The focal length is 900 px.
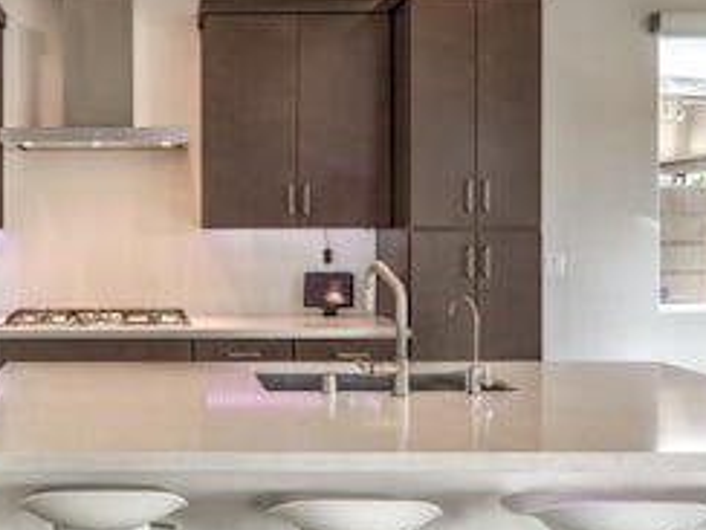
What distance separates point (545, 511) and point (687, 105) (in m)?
3.83

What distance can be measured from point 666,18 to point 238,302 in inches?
105

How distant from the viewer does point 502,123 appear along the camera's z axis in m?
4.47

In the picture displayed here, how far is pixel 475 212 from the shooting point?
14.7 feet

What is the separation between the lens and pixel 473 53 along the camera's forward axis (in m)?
4.42

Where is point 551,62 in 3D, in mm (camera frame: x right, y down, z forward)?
(998, -1080, 5120)

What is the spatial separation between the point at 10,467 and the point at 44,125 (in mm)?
3182

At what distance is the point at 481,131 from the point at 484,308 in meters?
0.83

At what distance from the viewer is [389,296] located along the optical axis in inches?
190

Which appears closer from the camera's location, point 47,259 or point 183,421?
point 183,421

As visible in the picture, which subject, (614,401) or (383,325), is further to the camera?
(383,325)

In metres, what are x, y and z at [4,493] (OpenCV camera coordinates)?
(-0.87, 0.58, 2.17)

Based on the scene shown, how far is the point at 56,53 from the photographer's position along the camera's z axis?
4575 mm

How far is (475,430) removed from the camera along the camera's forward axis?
2221 mm

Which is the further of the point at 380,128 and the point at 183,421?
the point at 380,128

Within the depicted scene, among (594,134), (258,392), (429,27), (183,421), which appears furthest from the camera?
(594,134)

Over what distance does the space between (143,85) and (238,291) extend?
1214 millimetres

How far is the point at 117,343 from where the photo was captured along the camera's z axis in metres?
4.06

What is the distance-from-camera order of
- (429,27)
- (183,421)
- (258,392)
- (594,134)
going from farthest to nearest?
(594,134)
(429,27)
(258,392)
(183,421)

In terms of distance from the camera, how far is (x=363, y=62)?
4616 mm

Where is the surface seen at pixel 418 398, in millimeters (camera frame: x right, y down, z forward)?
(159, 364, 2613)

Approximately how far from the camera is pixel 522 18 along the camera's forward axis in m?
4.45

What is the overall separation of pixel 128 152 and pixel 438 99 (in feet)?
5.24
